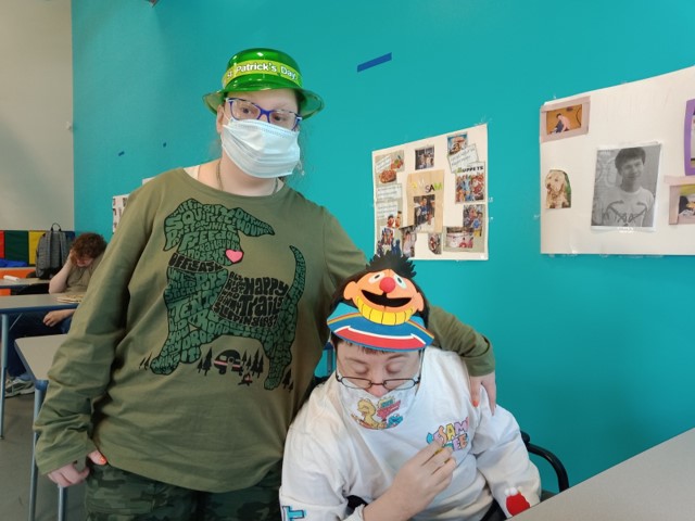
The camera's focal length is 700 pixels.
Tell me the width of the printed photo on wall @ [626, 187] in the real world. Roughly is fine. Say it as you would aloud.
twenty-three centimetres

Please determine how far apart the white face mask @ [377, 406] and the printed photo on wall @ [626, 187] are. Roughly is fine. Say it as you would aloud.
one hundred two centimetres

